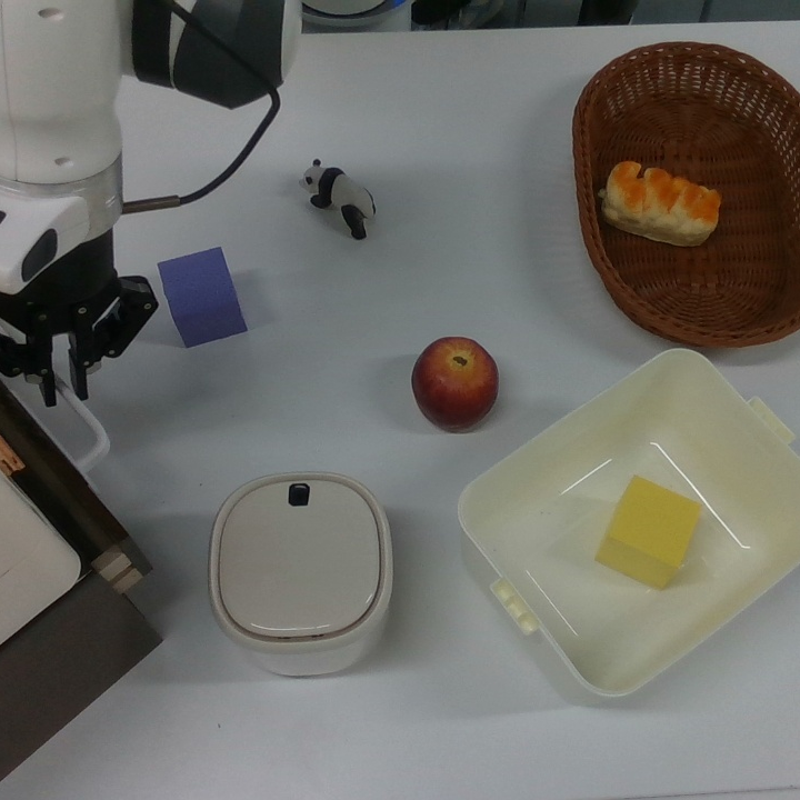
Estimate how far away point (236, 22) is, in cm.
55.2
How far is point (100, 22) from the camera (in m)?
0.495
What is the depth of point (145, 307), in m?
0.692
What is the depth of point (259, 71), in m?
0.579
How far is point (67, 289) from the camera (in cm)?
61.5
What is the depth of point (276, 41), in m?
0.571
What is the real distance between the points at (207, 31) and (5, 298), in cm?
21.8
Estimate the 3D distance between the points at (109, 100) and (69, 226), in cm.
7.6
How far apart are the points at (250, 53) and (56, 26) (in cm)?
11.9
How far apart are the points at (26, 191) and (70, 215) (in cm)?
2.6
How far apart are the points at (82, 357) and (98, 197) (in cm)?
16.9
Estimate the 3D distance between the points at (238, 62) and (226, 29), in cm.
1.9
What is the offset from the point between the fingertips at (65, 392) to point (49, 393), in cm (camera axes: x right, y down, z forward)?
-0.3, 0.1, -2.2
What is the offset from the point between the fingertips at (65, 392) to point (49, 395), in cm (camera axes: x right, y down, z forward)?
-0.3, 0.2, -2.2
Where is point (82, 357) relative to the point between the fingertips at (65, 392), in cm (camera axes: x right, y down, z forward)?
2.6, -2.5, -3.8
